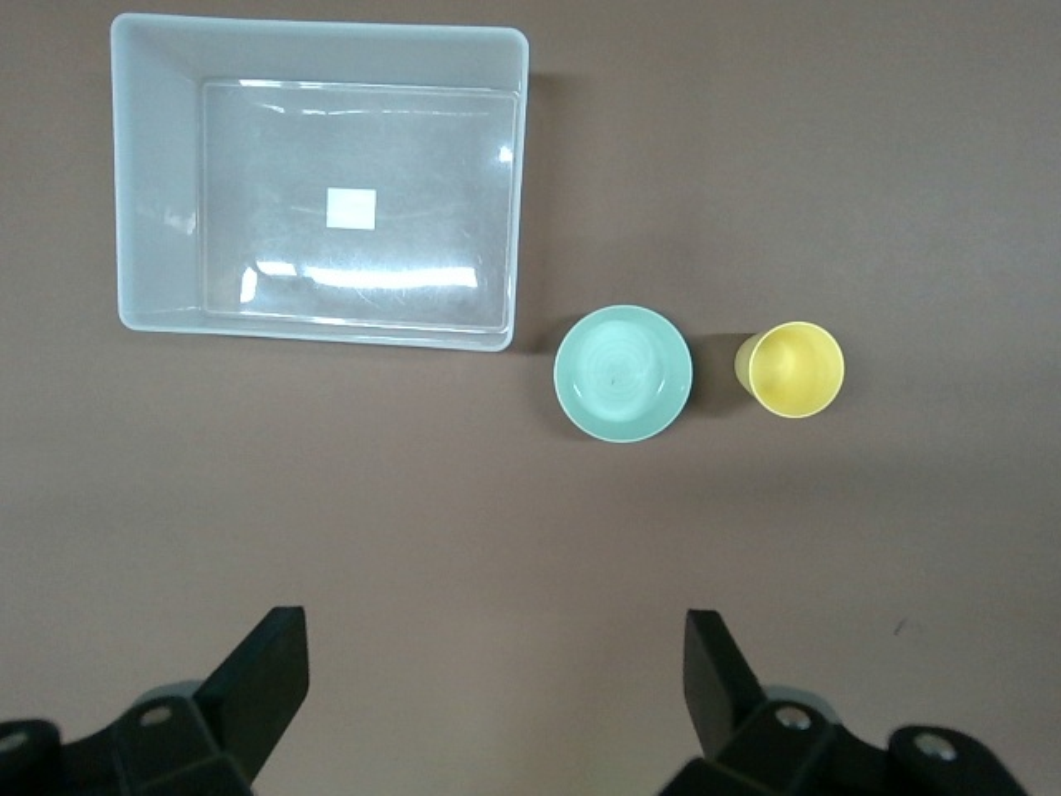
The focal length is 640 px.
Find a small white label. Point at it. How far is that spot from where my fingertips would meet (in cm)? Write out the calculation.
Where the fingertips would meet: at (495, 648), depth ~ 16.4 cm
Small white label: at (352, 206), depth ~ 59.1 cm
Forward = object depth - fingertip depth = 59.1 - 16.4 = 42.7 cm
Right of the fingertips ~ -15.9 cm
Down from the fingertips ~ -24.6 cm
Straight-line distance = sqrt(forward**2 + right**2 + down**2) = sqrt(42.7**2 + (-15.9)**2 + (-24.6)**2) = 51.8 cm
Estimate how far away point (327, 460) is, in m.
0.625
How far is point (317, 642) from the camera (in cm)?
65.1
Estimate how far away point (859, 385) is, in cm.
59.5
